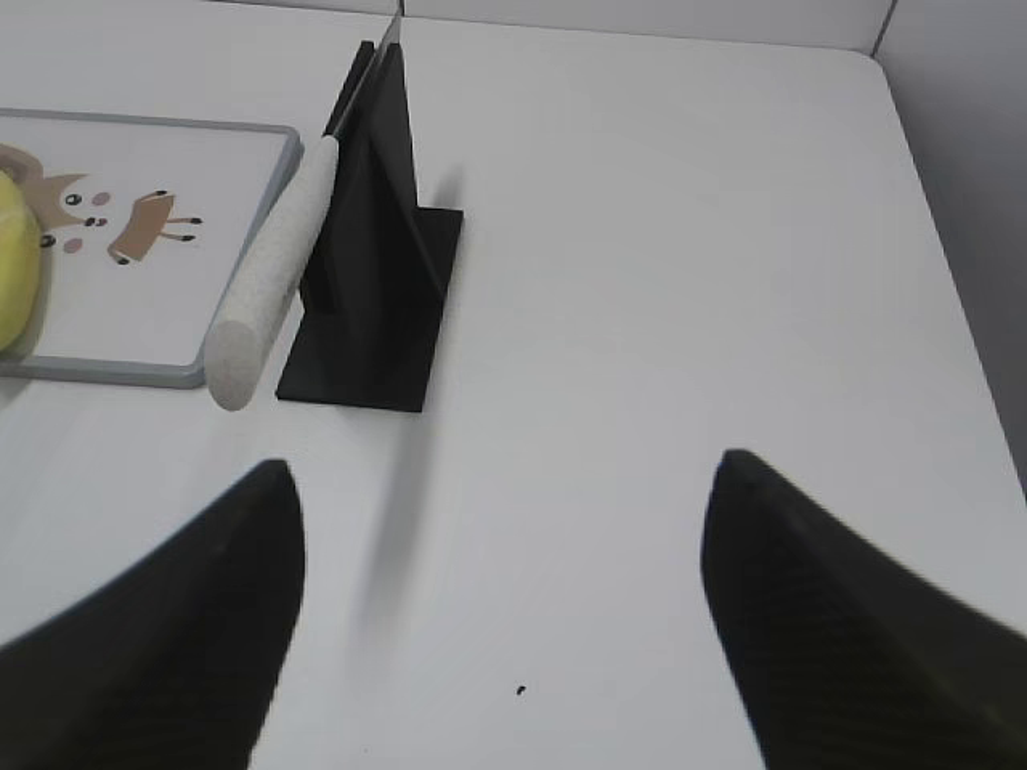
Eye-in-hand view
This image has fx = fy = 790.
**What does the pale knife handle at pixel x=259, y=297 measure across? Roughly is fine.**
About 2 centimetres

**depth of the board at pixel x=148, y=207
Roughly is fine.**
About 50 centimetres

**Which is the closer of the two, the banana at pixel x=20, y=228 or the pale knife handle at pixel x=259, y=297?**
The pale knife handle

